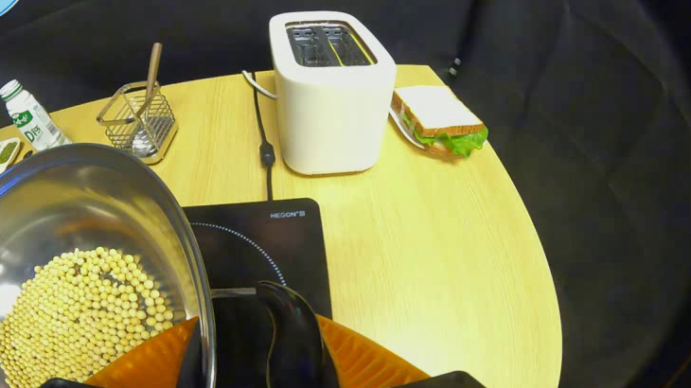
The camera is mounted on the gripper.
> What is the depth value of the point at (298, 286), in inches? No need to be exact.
10
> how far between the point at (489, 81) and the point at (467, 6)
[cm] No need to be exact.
25
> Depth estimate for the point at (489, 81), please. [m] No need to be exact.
0.76
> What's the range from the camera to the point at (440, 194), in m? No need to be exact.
0.39
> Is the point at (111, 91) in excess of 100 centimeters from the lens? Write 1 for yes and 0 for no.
0
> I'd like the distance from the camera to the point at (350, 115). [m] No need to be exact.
0.31
